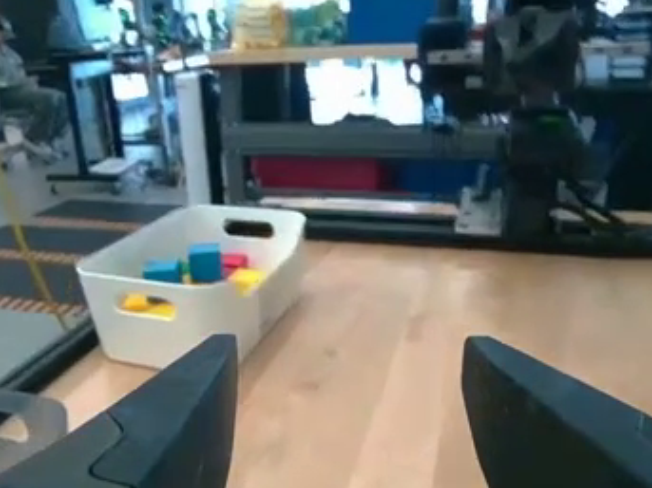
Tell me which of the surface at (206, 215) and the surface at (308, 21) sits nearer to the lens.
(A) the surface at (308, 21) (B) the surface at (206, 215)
B
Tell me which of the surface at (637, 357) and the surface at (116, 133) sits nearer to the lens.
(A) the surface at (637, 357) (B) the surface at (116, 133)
A
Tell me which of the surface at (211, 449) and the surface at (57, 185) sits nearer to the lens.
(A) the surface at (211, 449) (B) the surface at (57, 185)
A
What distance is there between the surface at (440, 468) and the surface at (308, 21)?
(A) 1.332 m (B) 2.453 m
B
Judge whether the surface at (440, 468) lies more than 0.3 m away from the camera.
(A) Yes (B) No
A
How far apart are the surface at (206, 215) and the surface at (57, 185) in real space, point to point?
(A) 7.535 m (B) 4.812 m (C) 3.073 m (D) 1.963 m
B
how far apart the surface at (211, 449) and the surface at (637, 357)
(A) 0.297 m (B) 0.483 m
B
